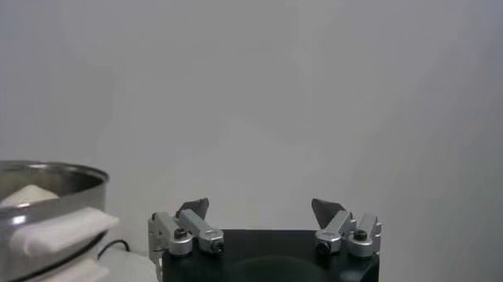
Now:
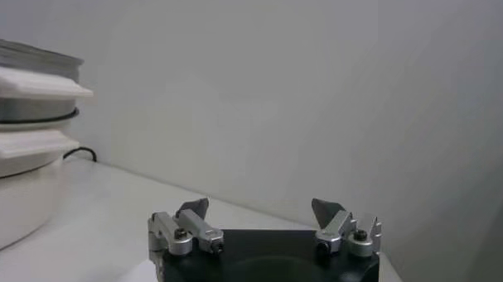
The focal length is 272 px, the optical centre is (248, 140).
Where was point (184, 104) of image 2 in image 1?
[206, 185]
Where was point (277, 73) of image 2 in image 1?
[292, 144]
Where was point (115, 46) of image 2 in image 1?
[136, 138]
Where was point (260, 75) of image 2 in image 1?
[276, 148]
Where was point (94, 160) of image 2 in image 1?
[127, 250]
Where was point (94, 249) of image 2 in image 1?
out of view
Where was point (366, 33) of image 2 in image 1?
[375, 93]
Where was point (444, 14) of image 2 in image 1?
[451, 64]
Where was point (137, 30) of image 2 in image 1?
[153, 121]
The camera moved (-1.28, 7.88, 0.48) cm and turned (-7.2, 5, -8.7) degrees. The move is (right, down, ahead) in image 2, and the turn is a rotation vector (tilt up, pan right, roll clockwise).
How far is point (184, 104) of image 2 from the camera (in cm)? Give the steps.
Same point in image 1: (206, 185)
Lens distortion: small
Corrected for the turn = (206, 185) rotated by (7.2, -5, 8.7) degrees = (178, 142)
Disparity in y = 142 - 104 = 38 px
Pixels from centre = 142 - 140 = 2 px
Depth = (focal length · move down - pixels from centre · move ahead) / disparity = (272 · 7.88 - 2 · 0.48) / 38 = (2143.36 - 0.96) / 38 = 2142.4 / 38 = 56.4 cm
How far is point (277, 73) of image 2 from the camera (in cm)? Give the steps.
Same point in image 1: (292, 144)
Lens distortion: small
Corrected for the turn = (292, 144) rotated by (7.2, -5, 8.7) degrees = (270, 115)
Disparity in y = 115 - 73 = 42 px
Pixels from centre = 115 - 140 = -25 px
Depth = (focal length · move down - pixels from centre · move ahead) / disparity = (272 · 7.88 - (-25) · 0.48) / 42 = (2143.36 - (-12)) / 42 = 2155.36 / 42 = 51.3 cm
